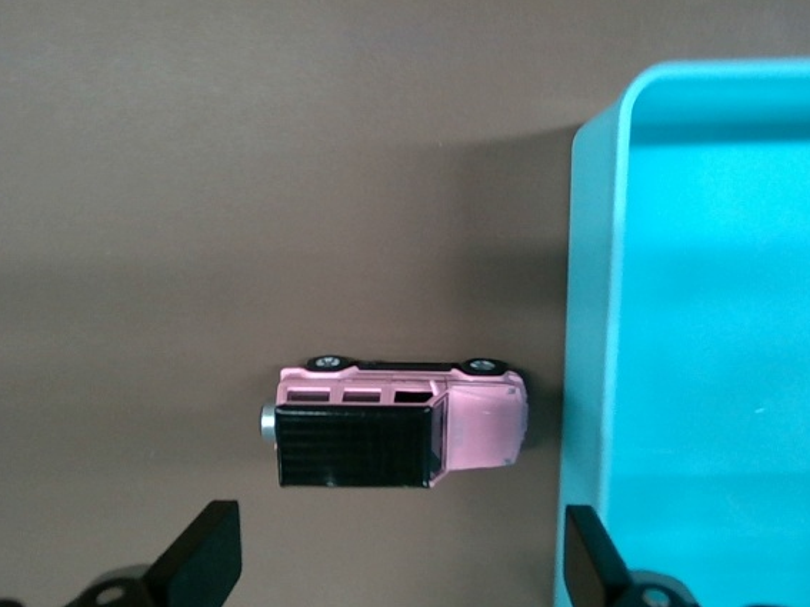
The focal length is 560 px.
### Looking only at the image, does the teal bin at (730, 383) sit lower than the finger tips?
no

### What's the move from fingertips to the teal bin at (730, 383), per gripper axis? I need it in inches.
right 6.7 inches, up 0.2 inches, forward 5.5 inches

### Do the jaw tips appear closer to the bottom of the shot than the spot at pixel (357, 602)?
no

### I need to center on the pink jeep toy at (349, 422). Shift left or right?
left

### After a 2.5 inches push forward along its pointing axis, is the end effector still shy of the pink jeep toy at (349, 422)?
yes

